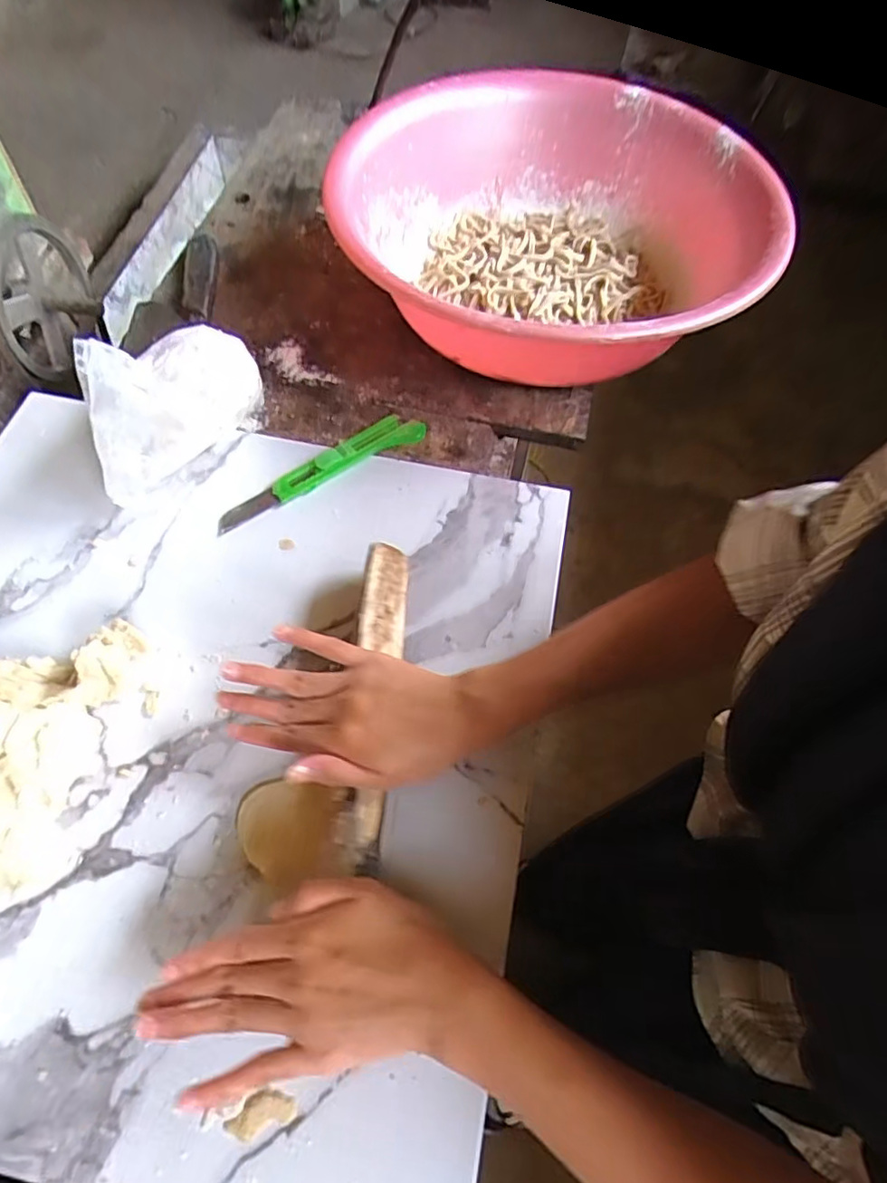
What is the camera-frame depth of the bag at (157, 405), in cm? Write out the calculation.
Edge pixels: (90, 426), (262, 386)
Real size across the line of sight ~ 14.0 cm
Size in the image = sqrt((262 - 90)**2 + (426 - 386)**2) = 177 px
Focal length ~ 610 px
Depth = focal length * real size / size in the image = 610 * 14.0 / 177 = 48.2 cm
